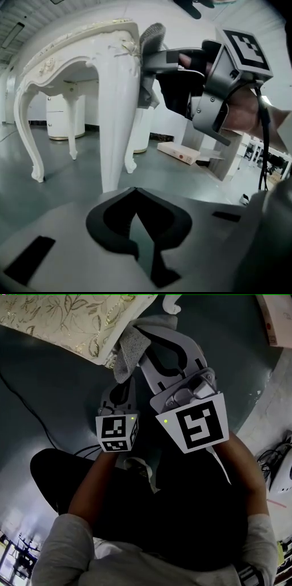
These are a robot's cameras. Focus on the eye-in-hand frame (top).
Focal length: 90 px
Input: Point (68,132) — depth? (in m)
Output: 0.329 m
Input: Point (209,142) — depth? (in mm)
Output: 1147 mm
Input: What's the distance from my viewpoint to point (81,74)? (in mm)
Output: 188 mm
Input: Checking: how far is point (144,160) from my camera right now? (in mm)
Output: 545 mm
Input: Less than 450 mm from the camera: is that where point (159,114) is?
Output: nope
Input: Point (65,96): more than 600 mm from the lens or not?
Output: nope
